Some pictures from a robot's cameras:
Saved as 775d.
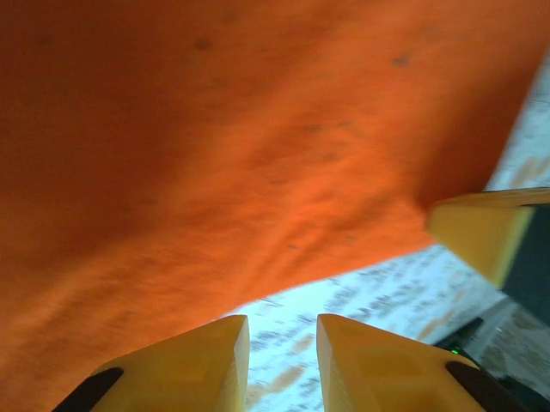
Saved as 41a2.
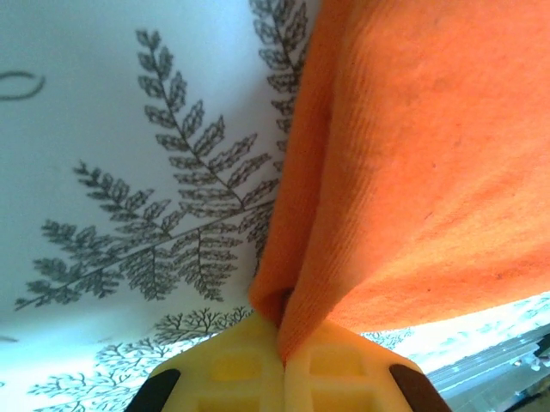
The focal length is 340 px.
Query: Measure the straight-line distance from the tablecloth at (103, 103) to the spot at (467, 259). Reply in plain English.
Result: 0.109 metres
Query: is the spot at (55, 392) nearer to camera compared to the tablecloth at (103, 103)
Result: No
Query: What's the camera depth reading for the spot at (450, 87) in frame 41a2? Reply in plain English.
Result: Looks like 0.060 metres.
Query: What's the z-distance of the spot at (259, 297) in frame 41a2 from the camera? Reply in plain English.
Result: I'd say 0.080 metres.
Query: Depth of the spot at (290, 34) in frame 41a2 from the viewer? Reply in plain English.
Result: Somewhere near 0.046 metres.
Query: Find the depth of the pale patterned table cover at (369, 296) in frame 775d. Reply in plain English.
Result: About 0.243 metres.
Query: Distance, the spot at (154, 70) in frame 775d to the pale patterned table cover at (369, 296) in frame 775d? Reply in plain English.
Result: Estimated: 0.212 metres.
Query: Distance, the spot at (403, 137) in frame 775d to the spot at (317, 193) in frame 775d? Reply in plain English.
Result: Approximately 0.049 metres.
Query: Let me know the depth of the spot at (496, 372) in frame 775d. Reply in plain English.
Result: The spot at (496, 372) in frame 775d sits about 0.694 metres away.
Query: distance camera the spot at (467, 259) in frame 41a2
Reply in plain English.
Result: About 0.106 metres from the camera.
